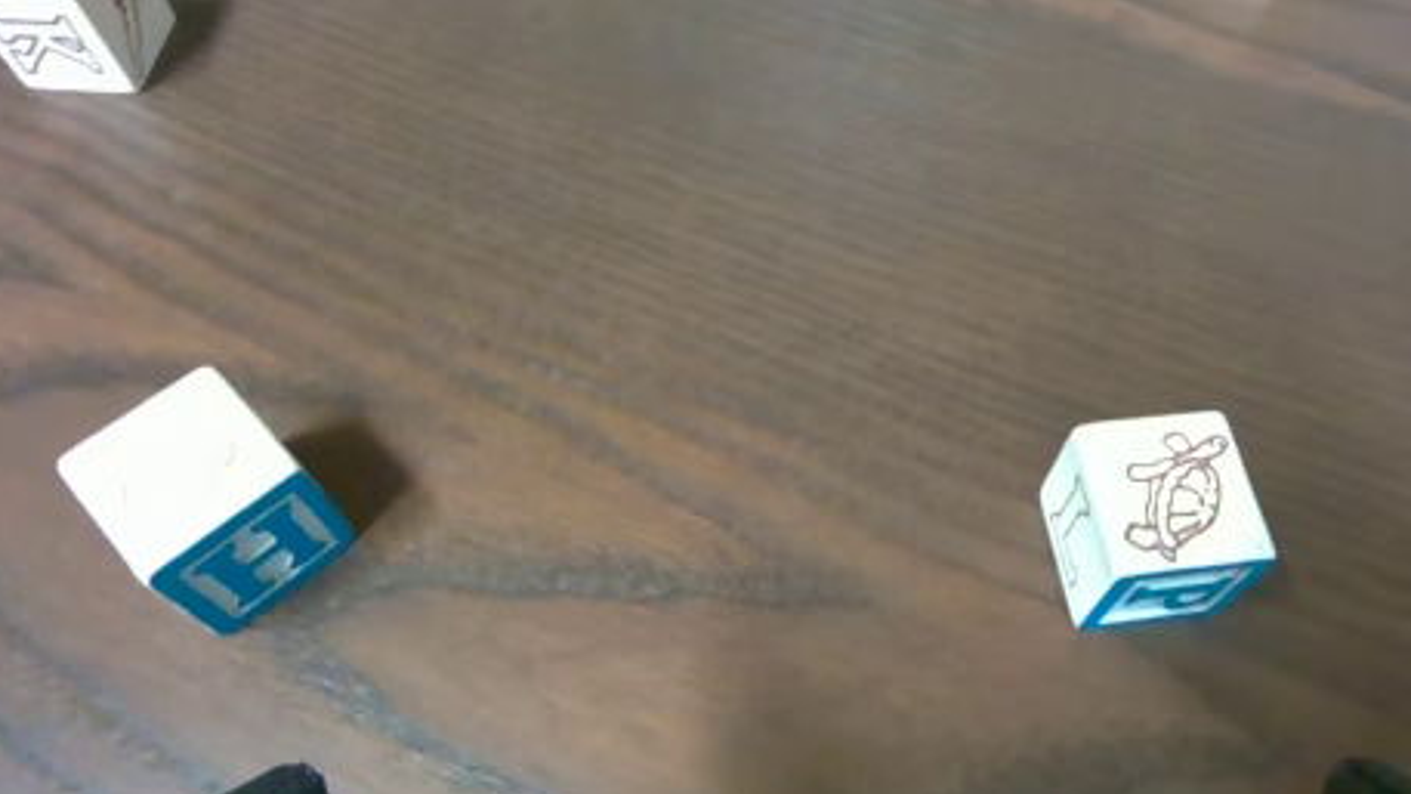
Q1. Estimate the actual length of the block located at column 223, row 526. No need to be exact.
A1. I'd put the block located at column 223, row 526 at 42 mm.

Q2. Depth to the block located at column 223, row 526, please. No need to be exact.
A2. It's roughly 167 mm from the lens.

